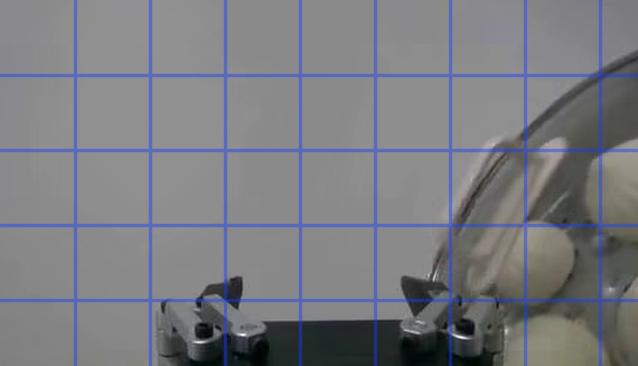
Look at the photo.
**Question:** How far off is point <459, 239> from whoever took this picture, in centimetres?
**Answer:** That's 39.6 centimeters.

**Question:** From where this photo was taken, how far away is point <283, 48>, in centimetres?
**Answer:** About 61.4 centimeters.

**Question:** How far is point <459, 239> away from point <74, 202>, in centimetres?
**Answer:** 53.5 centimeters or so.

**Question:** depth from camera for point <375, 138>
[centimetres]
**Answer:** 61.6 centimeters or so.

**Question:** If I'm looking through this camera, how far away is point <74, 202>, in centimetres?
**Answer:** 57.0 centimeters from the camera.

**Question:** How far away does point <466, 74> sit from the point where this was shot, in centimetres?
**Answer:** About 63.4 centimeters from the camera.

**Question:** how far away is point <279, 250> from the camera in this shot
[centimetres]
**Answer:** Its depth is about 59.2 centimeters.

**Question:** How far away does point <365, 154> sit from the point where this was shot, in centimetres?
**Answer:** Close to 61.3 centimeters.

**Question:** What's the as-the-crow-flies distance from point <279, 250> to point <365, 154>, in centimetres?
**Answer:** Close to 19.7 centimeters.

